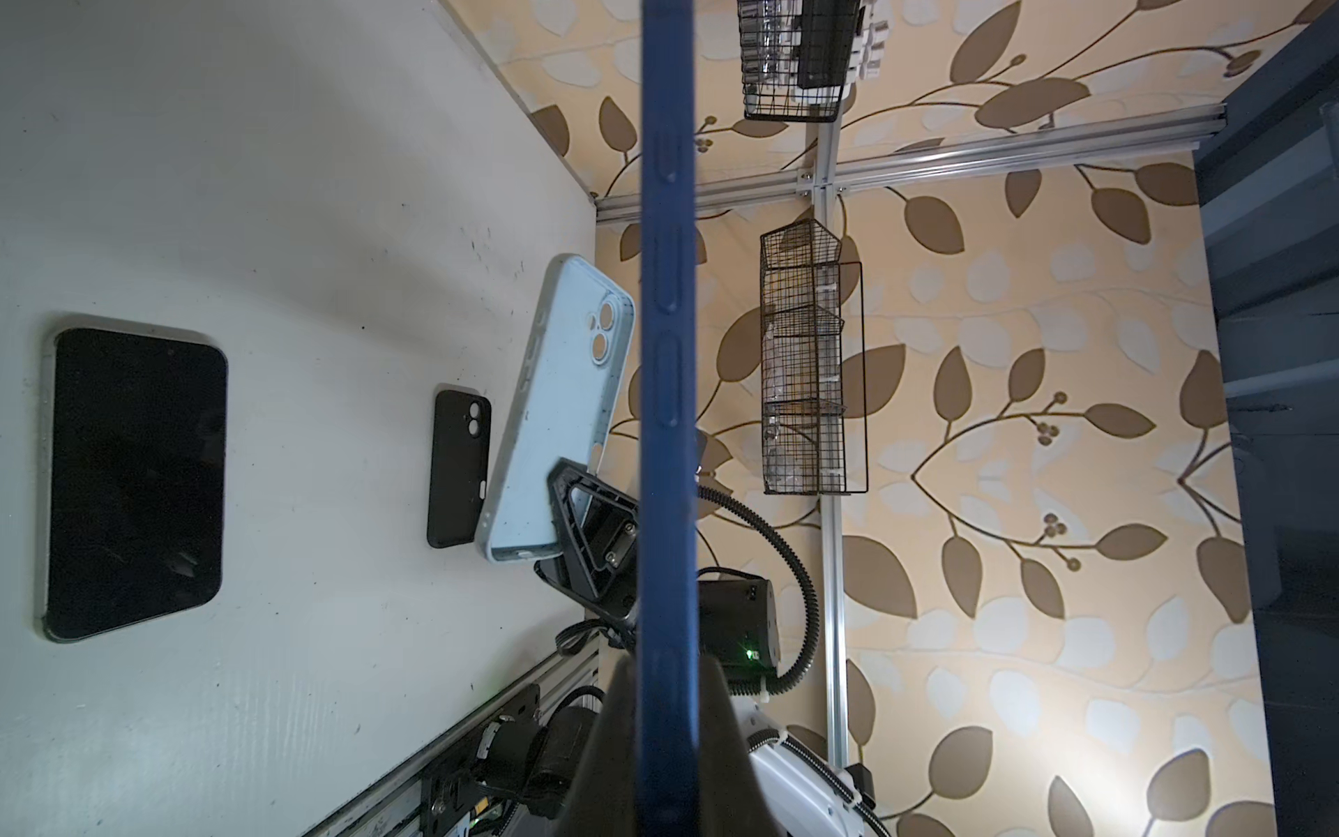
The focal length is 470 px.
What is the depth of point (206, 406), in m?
0.281
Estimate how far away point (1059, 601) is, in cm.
66.6
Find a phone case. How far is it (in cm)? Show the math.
Pixel: (565, 399)
Opposite edges: (519, 560), (599, 272)
Apparent span = √((599 − 519)² + (560 − 272)²) = 299 px
True span ≈ 15.3 cm
Distance = focal length × true span / apparent span = 470 × 15.3 / 299 = 24.1 cm
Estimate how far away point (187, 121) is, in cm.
28.2
